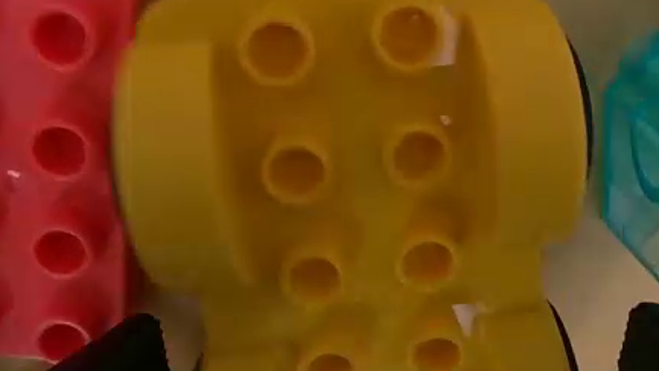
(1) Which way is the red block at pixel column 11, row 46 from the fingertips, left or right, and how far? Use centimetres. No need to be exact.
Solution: 5 left
